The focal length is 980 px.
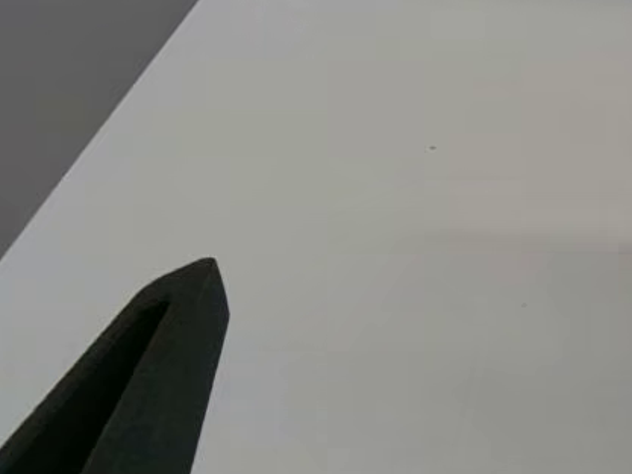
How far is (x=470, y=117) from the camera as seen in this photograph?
547 millimetres

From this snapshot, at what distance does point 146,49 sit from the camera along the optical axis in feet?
2.67

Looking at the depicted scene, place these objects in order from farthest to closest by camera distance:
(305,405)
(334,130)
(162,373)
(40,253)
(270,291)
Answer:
(334,130) > (40,253) > (270,291) > (305,405) > (162,373)

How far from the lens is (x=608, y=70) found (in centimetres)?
58.5

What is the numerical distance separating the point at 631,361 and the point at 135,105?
31.6cm

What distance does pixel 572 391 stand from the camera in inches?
14.65

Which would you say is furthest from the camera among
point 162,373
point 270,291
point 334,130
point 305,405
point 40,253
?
point 334,130

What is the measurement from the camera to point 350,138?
21.04 inches

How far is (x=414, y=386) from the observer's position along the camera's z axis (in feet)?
1.25

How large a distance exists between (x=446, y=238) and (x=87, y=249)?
160 millimetres

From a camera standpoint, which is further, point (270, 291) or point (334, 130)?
point (334, 130)

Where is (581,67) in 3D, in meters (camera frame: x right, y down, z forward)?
(0.162, -0.105, 0.590)

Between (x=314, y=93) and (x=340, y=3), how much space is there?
121mm

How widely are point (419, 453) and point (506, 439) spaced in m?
0.03

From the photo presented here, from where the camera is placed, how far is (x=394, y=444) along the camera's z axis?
0.36 metres

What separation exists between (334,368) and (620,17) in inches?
14.96

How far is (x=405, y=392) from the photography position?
14.91 inches

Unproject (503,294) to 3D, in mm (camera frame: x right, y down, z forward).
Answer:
(82, 25, 423)

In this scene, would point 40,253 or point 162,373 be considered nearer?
point 162,373

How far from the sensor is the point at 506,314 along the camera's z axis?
41.1 cm

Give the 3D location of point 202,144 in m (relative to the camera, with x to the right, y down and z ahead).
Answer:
(-0.055, -0.047, 0.537)

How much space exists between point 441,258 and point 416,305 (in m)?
0.04

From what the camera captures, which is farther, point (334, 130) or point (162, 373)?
point (334, 130)
